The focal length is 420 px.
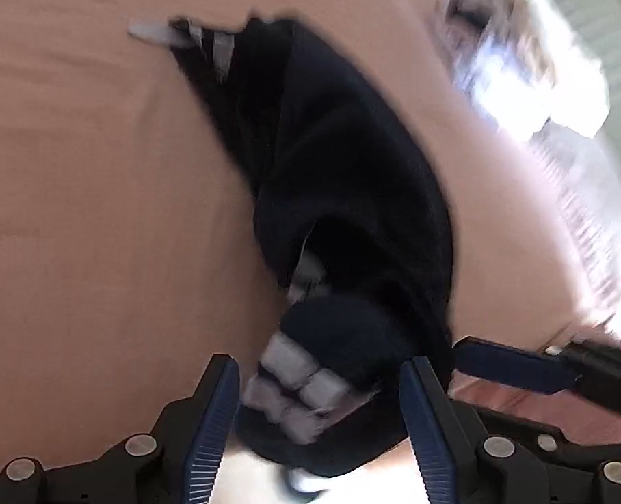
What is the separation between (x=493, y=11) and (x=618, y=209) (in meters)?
0.407

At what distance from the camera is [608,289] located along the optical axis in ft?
1.593

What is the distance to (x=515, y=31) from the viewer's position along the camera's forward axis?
1.182ft

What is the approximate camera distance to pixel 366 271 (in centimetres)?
13.9

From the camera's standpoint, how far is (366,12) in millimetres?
351

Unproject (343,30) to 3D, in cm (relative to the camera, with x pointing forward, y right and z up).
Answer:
(30.3, 2.6, 17.7)

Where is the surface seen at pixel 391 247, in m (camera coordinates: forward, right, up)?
(0.138, 0.027, 0.001)

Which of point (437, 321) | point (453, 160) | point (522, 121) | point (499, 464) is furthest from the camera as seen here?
point (522, 121)

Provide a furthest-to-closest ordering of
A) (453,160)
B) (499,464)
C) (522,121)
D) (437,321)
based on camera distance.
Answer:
1. (522,121)
2. (453,160)
3. (437,321)
4. (499,464)

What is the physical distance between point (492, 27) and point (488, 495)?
18.19 inches

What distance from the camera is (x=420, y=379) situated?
100 mm

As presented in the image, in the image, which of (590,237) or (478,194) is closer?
(478,194)

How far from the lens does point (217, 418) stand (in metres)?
0.092

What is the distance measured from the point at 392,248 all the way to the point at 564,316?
0.341 m

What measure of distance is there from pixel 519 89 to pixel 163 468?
49.0 centimetres

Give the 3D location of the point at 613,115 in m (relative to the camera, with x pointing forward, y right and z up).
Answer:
(0.765, 0.711, 0.325)

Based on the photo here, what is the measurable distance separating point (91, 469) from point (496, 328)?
0.272 m

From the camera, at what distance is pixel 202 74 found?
18.7 cm

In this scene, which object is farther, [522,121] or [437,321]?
[522,121]

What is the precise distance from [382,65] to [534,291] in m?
0.239

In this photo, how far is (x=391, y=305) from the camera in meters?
0.132

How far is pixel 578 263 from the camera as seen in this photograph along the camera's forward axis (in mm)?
477

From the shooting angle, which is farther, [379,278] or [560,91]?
[560,91]
